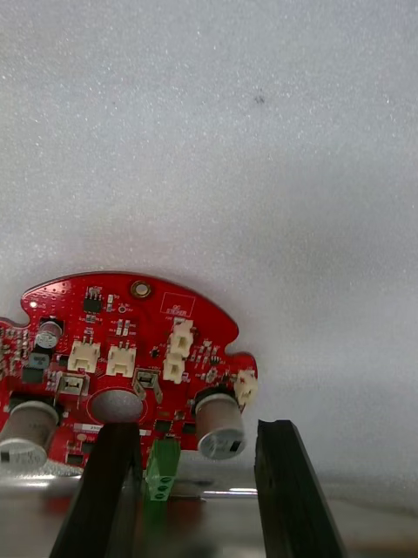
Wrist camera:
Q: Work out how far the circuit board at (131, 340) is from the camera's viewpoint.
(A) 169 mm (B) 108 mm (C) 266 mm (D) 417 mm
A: B
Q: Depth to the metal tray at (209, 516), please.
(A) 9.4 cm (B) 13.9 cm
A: B
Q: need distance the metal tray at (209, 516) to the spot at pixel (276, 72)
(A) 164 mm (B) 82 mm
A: A
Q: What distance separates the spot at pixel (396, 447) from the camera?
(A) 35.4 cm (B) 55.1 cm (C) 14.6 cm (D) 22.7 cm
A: C
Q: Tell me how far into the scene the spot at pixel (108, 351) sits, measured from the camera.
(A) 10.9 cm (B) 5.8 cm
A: A
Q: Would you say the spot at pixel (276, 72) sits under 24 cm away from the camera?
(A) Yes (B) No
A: A
